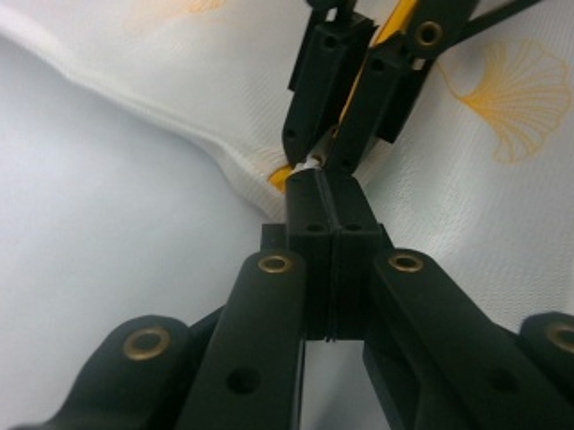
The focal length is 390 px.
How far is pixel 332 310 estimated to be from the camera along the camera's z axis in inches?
2.65

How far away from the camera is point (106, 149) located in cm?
13.3

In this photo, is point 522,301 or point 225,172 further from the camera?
point 225,172

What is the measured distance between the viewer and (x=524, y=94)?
0.134 metres

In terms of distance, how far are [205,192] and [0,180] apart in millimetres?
68

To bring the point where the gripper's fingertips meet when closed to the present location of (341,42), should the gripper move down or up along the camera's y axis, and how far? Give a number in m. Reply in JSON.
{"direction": "up", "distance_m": 0.035}

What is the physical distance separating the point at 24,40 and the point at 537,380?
0.197m

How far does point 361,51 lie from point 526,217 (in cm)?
6.8

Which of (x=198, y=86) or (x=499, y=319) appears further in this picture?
(x=198, y=86)

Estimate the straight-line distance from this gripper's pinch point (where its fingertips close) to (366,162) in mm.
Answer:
28

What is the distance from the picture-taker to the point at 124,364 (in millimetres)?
46

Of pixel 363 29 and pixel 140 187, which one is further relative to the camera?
pixel 140 187

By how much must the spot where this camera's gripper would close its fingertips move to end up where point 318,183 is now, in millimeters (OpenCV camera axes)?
(1, -2, -23)

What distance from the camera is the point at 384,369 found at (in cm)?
6.0

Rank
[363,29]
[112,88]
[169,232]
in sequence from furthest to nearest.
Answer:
1. [112,88]
2. [169,232]
3. [363,29]

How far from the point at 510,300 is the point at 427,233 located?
0.089 feet

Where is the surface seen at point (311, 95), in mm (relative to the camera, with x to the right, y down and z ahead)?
(6, -30, 99)

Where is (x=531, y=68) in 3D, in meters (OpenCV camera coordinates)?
(0.089, -0.053, 0.139)

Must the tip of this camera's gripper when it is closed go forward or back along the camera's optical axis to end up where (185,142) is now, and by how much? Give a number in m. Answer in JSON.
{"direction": "forward", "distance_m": 0.025}

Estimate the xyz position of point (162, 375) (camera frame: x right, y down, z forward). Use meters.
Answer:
(-0.014, 0.019, 0.045)

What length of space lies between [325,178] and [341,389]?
0.051 m

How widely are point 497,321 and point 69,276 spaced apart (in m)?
0.116

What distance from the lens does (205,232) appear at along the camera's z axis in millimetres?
116

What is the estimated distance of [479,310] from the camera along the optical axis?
0.164 feet

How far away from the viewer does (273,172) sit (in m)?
0.110

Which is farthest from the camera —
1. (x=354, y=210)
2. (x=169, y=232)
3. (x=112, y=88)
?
(x=112, y=88)

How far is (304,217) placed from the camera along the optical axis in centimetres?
6.8
